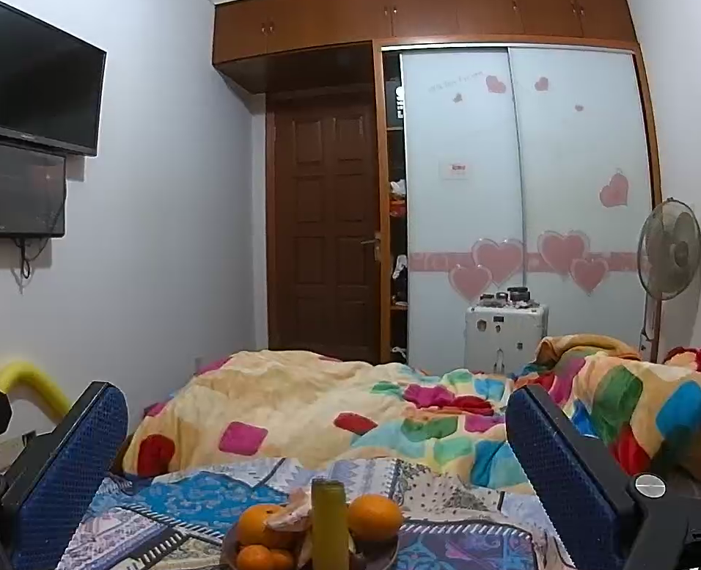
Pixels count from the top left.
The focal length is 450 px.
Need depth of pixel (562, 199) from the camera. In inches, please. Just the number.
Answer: 84.8
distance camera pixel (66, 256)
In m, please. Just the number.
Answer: 1.437
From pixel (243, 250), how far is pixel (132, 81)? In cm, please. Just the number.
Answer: 145.8
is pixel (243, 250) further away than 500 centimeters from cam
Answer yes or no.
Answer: No
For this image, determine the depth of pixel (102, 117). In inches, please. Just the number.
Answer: 62.2
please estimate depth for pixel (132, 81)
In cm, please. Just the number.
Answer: 175.3
